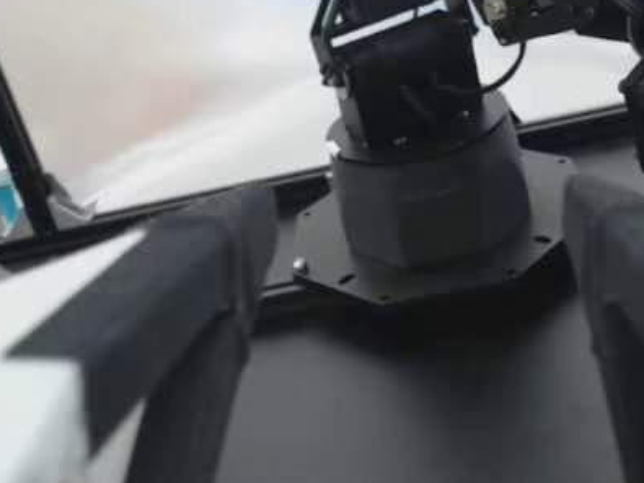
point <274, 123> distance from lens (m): 0.91
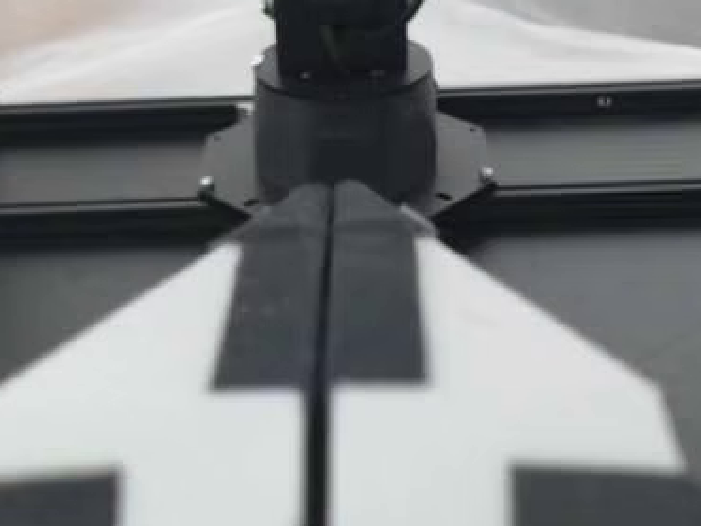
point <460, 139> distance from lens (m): 0.90
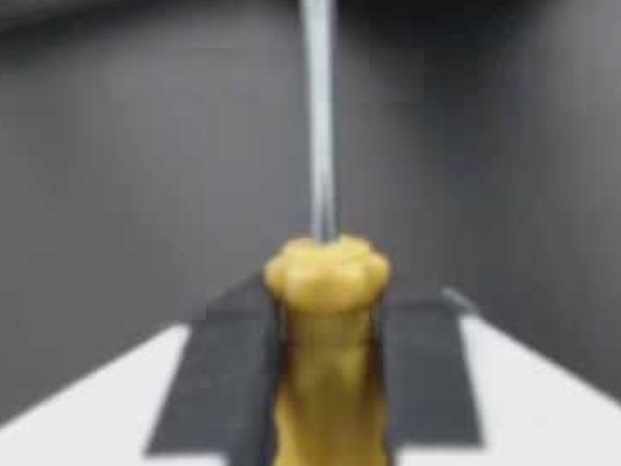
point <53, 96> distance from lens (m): 0.57
